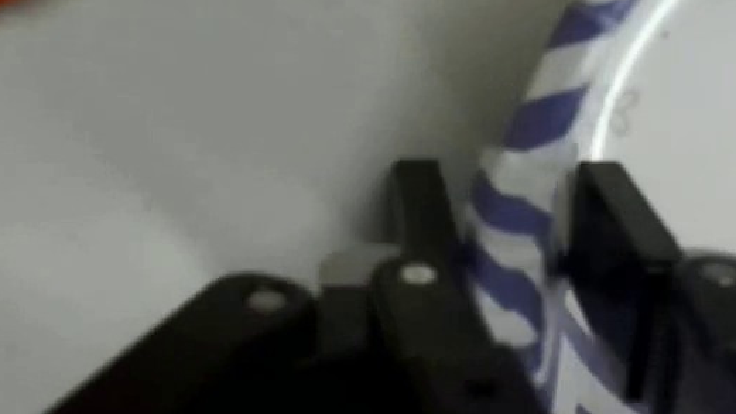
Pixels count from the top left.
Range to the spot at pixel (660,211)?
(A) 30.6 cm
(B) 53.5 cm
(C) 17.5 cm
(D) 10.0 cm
(C) 17.5 cm
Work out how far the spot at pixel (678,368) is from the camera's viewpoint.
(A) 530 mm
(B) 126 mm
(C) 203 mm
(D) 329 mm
(B) 126 mm
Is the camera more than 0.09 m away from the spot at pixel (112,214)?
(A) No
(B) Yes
(B) Yes
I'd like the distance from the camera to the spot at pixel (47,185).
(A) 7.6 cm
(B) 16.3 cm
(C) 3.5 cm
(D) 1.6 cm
(B) 16.3 cm
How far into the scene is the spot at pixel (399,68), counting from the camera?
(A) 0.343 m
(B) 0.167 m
(B) 0.167 m
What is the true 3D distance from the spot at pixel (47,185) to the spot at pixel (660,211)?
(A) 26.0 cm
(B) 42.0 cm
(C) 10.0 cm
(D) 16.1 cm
(C) 10.0 cm
